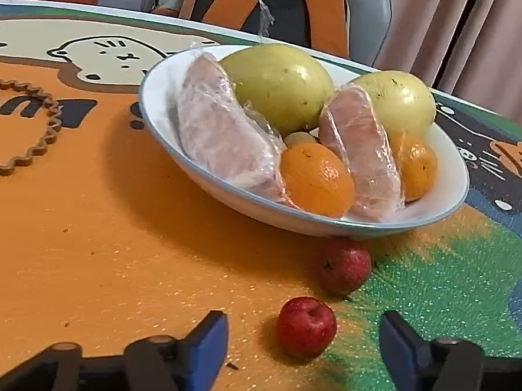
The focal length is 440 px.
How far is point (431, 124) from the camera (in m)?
0.289
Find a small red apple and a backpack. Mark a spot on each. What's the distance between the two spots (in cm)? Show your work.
Small red apple: pixel (304, 321), depth ≈ 16.6 cm
Backpack: pixel (304, 2), depth ≈ 70.0 cm
Difference in the image plane ≈ 41.1 cm
Depth difference = 70.0 - 16.6 = 53.4 cm
Distance = sqrt(difference in the image plane^2 + depth difference^2) = sqrt(41.1^2 + 53.4^2) = 67.4 cm
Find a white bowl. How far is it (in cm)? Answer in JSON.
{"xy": [160, 87], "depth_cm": 24.7}
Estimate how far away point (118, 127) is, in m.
0.262
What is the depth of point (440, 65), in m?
1.572
